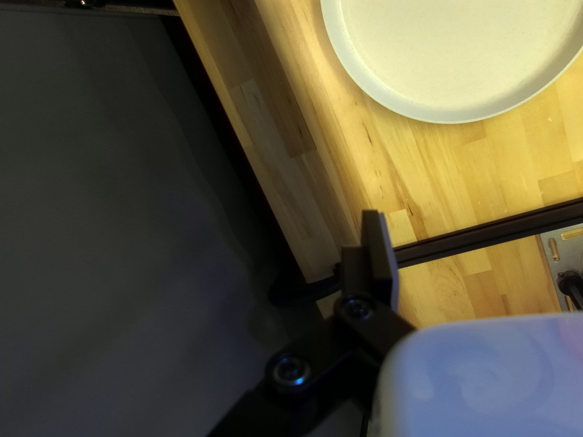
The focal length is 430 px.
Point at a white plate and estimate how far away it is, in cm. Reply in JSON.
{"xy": [451, 60], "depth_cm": 41.7}
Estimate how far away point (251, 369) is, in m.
0.57
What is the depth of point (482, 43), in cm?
40.7
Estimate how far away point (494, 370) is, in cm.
6.9
